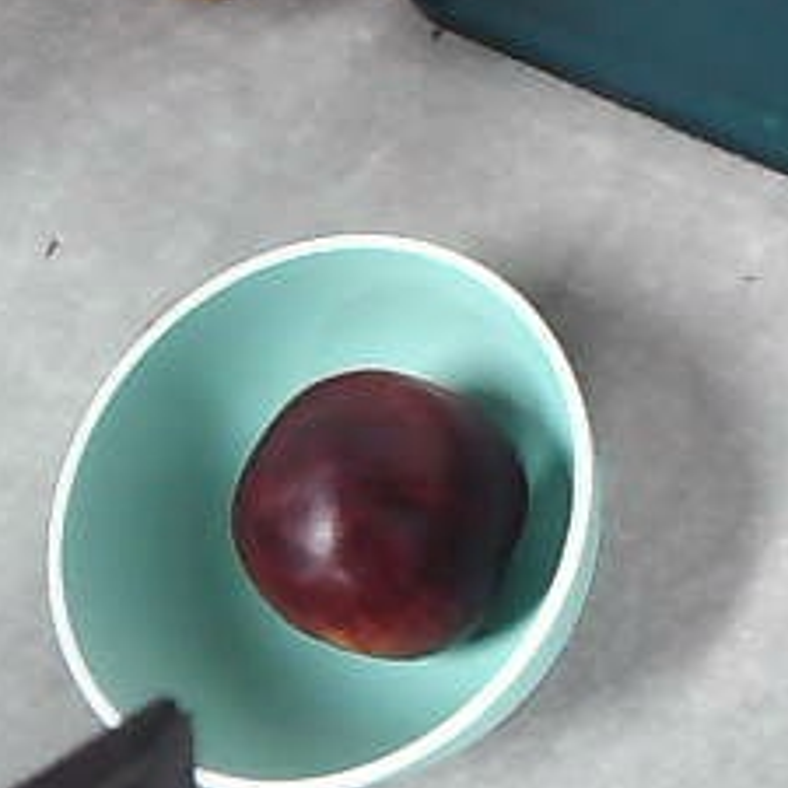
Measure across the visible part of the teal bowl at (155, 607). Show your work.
Real size ≈ 12.1 cm
Edge pixels: (54, 516), (597, 516)
Size in pixels = 597 - 54 = 543 px
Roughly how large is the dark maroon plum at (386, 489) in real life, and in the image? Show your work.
Real size ≈ 5.8 cm
Edge pixels: (326, 640), (429, 383)
Size in pixels = √((429 - 326)² + (640 - 383)²) = 277 px
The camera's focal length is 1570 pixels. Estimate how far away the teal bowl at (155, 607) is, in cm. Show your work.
Depth = focal length × real size / size in pixels = 1570 × 12.1 / 543 = 35.0 cm
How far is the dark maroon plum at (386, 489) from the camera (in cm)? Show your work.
Depth = focal length × real size / size in pixels = 1570 × 5.8 / 277 = 32.9 cm
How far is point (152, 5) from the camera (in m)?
0.466
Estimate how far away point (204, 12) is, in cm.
46.0
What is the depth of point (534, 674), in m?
0.325
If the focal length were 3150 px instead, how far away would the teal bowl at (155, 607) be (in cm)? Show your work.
Depth = focal length × real size / size in pixels = 3150 × 12.1 / 543 = 70.2 cm
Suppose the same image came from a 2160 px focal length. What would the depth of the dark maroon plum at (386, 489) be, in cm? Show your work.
Depth = focal length × real size / size in pixels = 2160 × 5.8 / 277 = 45.2 cm
